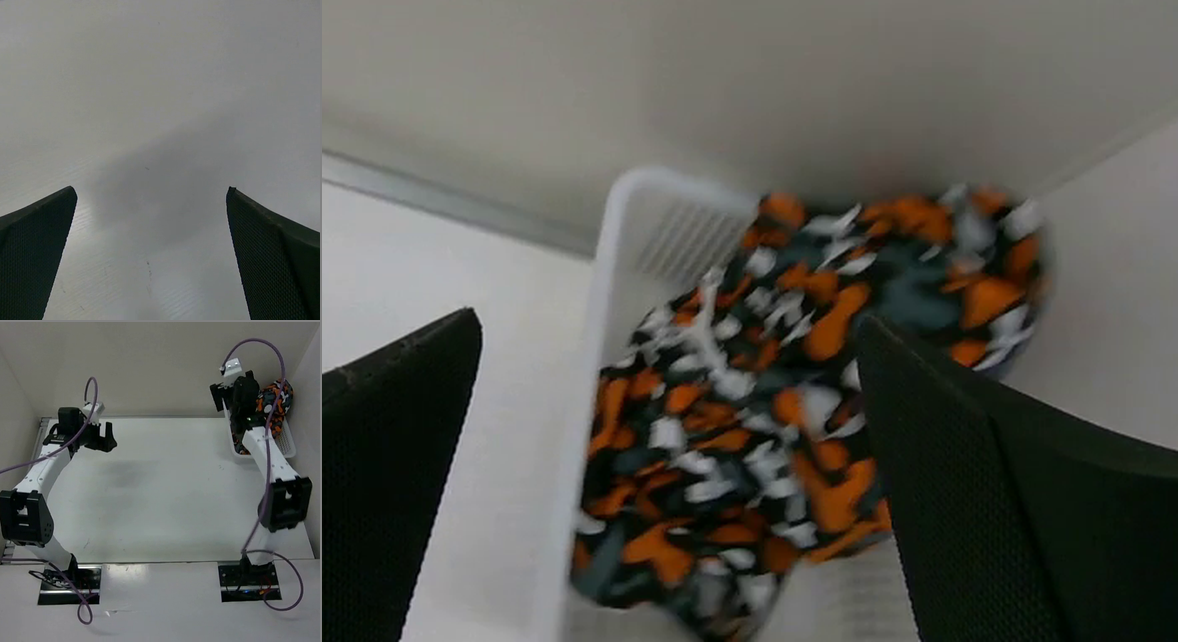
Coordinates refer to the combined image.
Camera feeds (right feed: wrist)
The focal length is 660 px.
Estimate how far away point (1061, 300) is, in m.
0.434
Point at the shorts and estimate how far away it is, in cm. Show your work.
Location: (795, 416)
Edge pixels: (635, 605), (929, 195)
Apparent span = sqrt((929 - 635)^2 + (605 - 195)^2) = 505 px
Physical span ≈ 32.4 cm
Distance from the camera = focal length * physical span / apparent span = 660 * 32.4 / 505 = 42.3 cm
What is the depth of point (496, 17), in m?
0.360
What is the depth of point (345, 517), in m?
0.091
